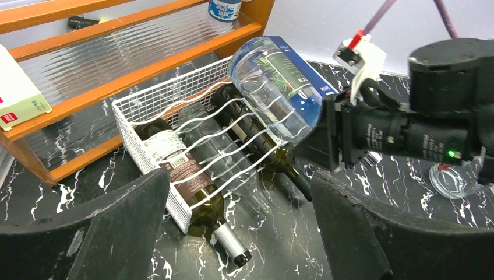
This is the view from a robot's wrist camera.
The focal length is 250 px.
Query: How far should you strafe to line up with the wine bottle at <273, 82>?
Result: Right 49 mm.
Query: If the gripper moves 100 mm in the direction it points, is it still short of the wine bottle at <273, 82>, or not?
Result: Yes.
